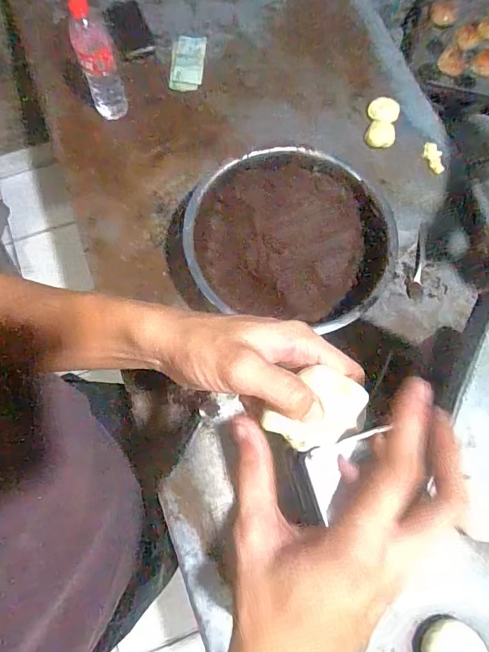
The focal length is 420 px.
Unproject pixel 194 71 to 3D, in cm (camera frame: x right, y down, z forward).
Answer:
(-11.5, -58.6, 95.8)

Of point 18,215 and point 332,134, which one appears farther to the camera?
point 18,215

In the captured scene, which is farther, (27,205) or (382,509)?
(27,205)

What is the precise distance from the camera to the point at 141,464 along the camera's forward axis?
708 mm

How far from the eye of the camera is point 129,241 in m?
0.833

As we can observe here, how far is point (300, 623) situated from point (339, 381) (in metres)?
0.130

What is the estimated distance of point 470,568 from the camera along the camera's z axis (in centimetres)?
40.3

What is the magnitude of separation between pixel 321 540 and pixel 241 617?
0.060 m

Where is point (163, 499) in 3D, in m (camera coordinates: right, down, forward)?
(-0.135, 0.290, 0.692)

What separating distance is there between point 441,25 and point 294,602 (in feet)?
7.134

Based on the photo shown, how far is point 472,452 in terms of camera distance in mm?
434

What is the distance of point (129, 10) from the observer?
39.45 inches

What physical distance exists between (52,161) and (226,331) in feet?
5.333

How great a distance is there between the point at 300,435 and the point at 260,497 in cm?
4.4

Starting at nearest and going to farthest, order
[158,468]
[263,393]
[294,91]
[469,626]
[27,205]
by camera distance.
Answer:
[263,393] → [469,626] → [158,468] → [294,91] → [27,205]

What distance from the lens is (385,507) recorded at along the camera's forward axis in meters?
0.209

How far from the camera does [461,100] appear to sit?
1.599 meters

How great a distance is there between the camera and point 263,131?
3.199 feet

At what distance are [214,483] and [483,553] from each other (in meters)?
0.408

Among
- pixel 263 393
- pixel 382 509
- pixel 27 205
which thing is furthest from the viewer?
pixel 27 205

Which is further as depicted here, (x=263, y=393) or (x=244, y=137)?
(x=244, y=137)

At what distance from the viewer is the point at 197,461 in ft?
2.327

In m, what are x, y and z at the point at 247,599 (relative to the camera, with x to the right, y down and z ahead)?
(0.001, 0.144, 0.219)
